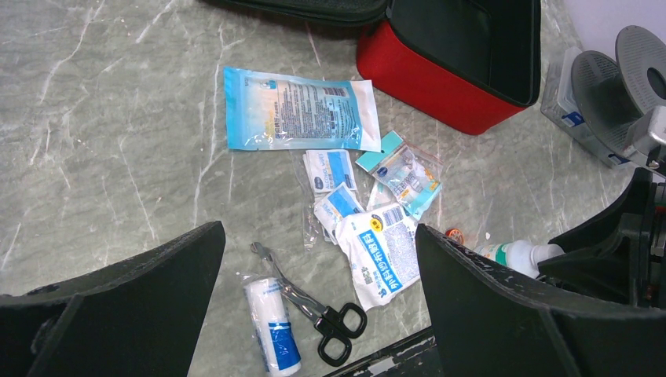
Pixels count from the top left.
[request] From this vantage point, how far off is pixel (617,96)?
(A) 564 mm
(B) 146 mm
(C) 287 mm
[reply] A
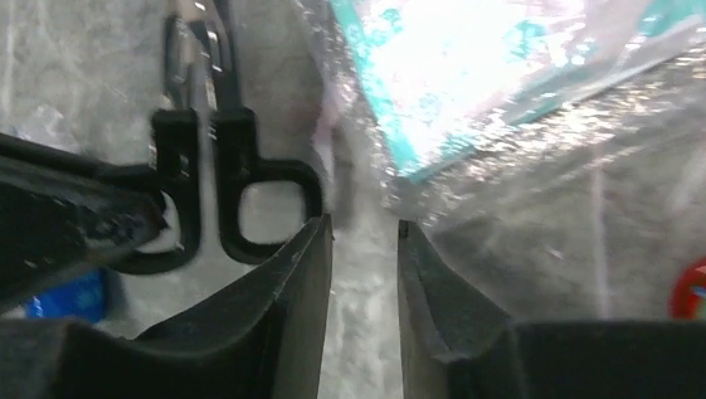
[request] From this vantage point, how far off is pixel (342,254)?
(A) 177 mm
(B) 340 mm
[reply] A
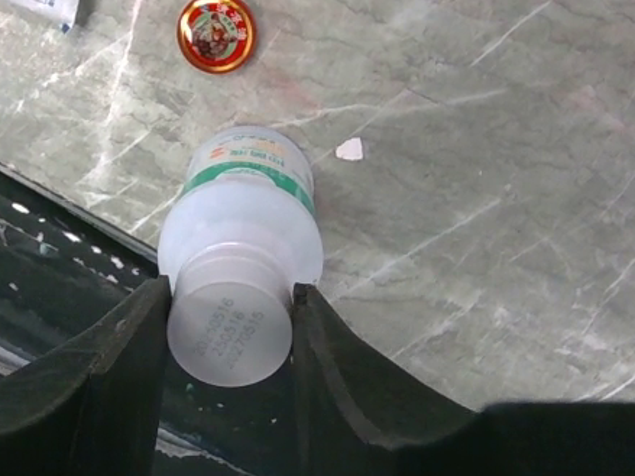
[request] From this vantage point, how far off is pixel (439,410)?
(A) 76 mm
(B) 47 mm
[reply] A
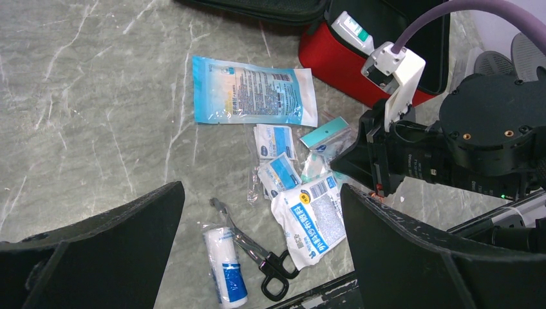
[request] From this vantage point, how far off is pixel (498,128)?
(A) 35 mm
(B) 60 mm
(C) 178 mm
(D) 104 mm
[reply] C
